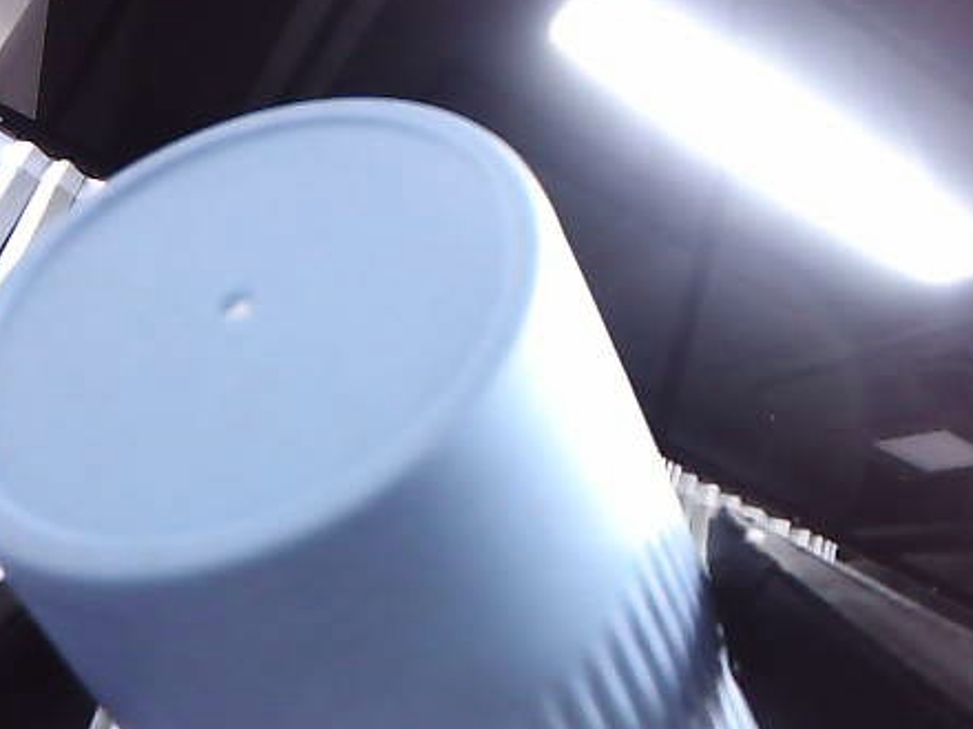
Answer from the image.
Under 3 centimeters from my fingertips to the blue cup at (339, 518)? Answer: No
